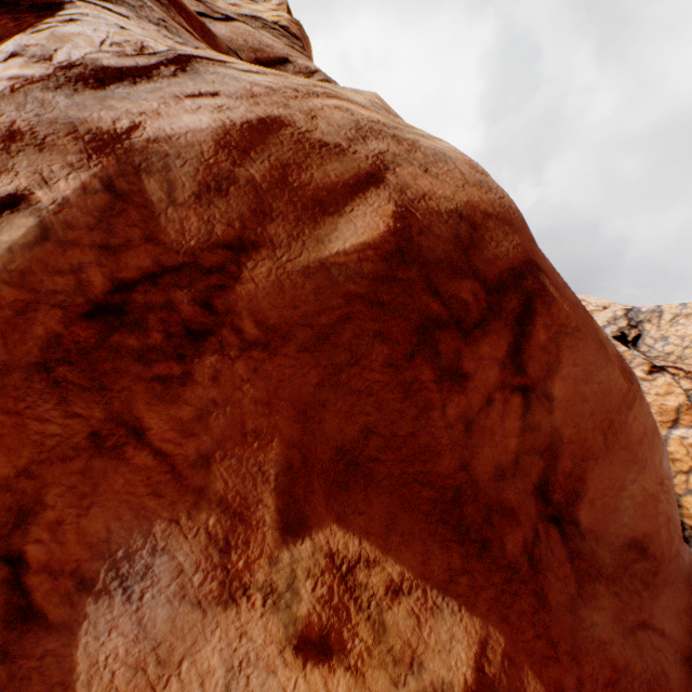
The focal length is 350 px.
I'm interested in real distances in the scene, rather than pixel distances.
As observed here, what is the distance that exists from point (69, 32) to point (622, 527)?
9114 mm

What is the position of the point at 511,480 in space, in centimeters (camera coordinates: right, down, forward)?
(179, 146, 374)

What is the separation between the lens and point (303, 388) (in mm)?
3340

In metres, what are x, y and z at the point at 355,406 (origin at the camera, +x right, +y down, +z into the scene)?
(0.09, 0.60, 3.43)

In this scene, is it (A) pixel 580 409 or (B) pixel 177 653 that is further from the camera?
(A) pixel 580 409

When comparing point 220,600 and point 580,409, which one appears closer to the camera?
point 220,600

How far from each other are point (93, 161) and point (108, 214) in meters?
0.62

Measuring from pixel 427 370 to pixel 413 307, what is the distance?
26.4 inches

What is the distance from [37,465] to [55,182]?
257 centimetres

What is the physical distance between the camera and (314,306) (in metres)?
3.45

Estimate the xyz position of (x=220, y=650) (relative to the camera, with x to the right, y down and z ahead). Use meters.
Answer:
(-0.92, 2.22, 2.52)

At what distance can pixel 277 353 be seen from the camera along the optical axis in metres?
3.34

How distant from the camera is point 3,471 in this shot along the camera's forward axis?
2.54 m

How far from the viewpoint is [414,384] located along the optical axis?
11.6 feet

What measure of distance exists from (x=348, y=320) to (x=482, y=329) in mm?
1532

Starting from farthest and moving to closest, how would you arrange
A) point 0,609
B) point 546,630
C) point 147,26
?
point 147,26 → point 546,630 → point 0,609

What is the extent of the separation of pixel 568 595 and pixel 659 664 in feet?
4.95

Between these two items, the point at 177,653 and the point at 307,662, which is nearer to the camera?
the point at 177,653

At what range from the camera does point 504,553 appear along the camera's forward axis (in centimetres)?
346

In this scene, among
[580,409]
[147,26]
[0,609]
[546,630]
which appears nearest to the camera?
[0,609]

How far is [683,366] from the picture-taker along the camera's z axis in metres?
19.6

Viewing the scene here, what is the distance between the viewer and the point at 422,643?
113 inches

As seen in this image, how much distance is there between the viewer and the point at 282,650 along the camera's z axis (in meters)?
2.61
